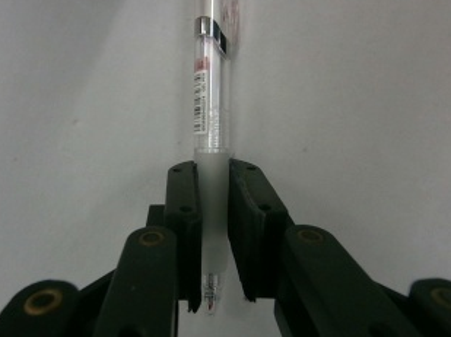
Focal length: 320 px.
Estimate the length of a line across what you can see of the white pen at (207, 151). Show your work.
Real size ≈ 1.1 cm
Endpoints: (194, 151), (229, 151)
Size in the image = 229 - 194 = 35 px
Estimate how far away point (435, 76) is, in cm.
11.1
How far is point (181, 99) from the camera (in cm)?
11.4
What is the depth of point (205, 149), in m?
0.094
